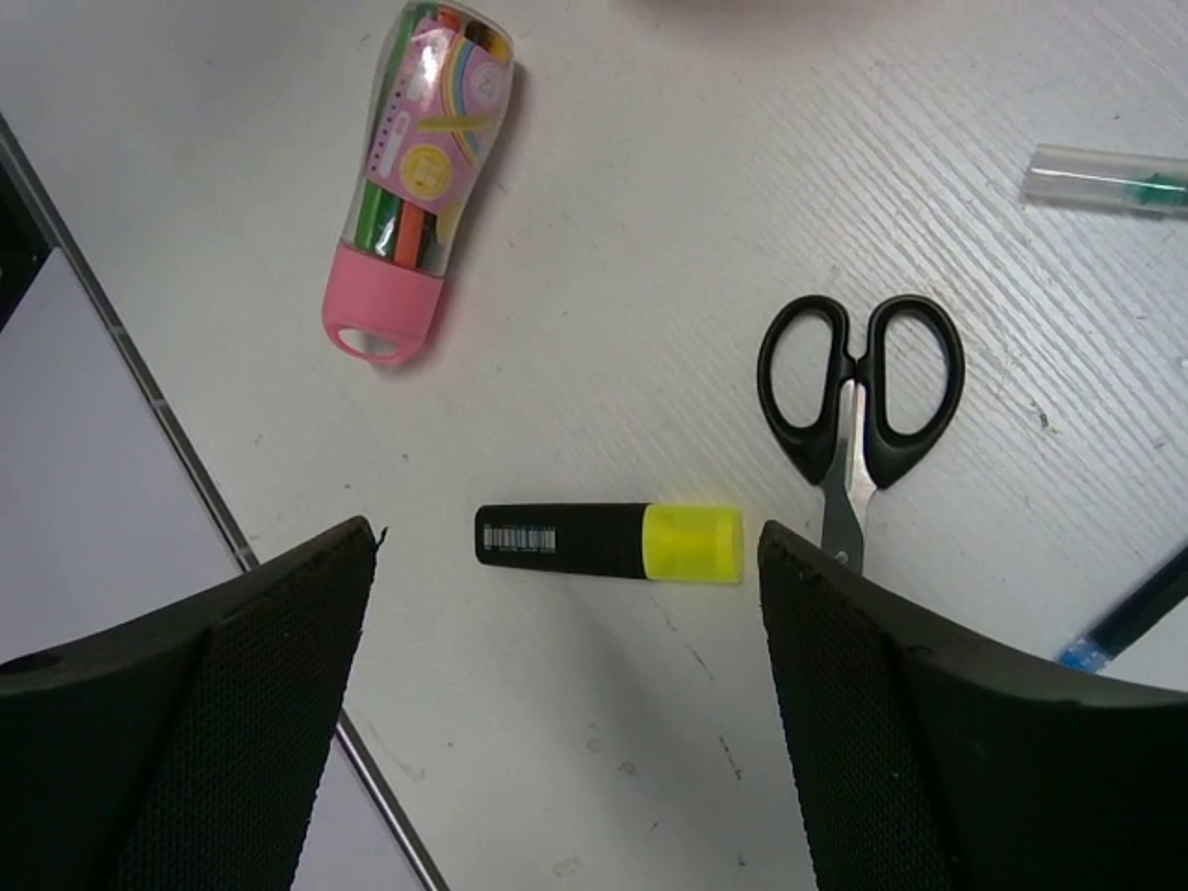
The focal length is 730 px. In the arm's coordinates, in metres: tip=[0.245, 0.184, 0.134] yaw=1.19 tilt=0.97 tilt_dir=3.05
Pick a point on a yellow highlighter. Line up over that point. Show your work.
Yellow highlighter: pixel (613, 541)
Spot straight below the gripper: (702, 511)
Gap right in the picture ≈ -0.032 m
Gap up in the picture ≈ -0.011 m
Picture right, in the arm's axes = (cos(yaw), sin(yaw)) = (cos(1.19), sin(1.19)) = (0.372, 0.928)
Picture up, in the arm's axes = (-sin(yaw), cos(yaw)) = (-0.928, 0.372)
Move = gap right × picture right + gap up × picture up = -0.032 × (0.372, 0.928) + (-0.011) × (-0.928, 0.372) = (-0.002, -0.034) m
New position = tip + move = (0.245, 0.184) + (-0.002, -0.034) = (0.243, 0.150) m
Length of the move = √((-0.002)² + (-0.034)²) = 0.034 m
Lined up to begin with (within 0.02 m)? 0.034 ≥ 0.02, so no
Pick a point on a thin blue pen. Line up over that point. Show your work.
Thin blue pen: pixel (1133, 609)
Spot straight below the gripper: (702, 511)
Gap right in the picture ≈ 0.127 m
Gap up in the picture ≈ -0.026 m
Picture right, in the arm's axes = (cos(yaw), sin(yaw)) = (cos(1.19), sin(1.19)) = (0.372, 0.928)
Picture up, in the arm's axes = (-sin(yaw), cos(yaw)) = (-0.928, 0.372)
Move = gap right × picture right + gap up × picture up = 0.127 × (0.372, 0.928) + (-0.026) × (-0.928, 0.372) = (0.071, 0.108) m
New position = tip + move = (0.245, 0.184) + (0.071, 0.108) = (0.316, 0.292) m
Length of the move = √(0.071² + 0.108²) = 0.129 m
Lined up to begin with (within 0.02 m)? 0.129 ≥ 0.02, so no
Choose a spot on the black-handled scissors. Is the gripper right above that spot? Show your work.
Black-handled scissors: pixel (858, 400)
Spot straight below the gripper: (702, 511)
Gap right in the picture ≈ 0.051 m
Gap up in the picture ≈ 0.038 m
Picture right, in the arm's axes = (cos(yaw), sin(yaw)) = (cos(1.19), sin(1.19)) = (0.372, 0.928)
Picture up, in the arm's axes = (-sin(yaw), cos(yaw)) = (-0.928, 0.372)
Move = gap right × picture right + gap up × picture up = 0.051 × (0.372, 0.928) + 0.038 × (-0.928, 0.372) = (-0.016, 0.061) m
New position = tip + move = (0.245, 0.184) + (-0.016, 0.061) = (0.229, 0.245) m
Length of the move = √((-0.016)² + 0.061²) = 0.063 m
Lined up (within 0.02 m)? 0.063 ≥ 0.02, so no
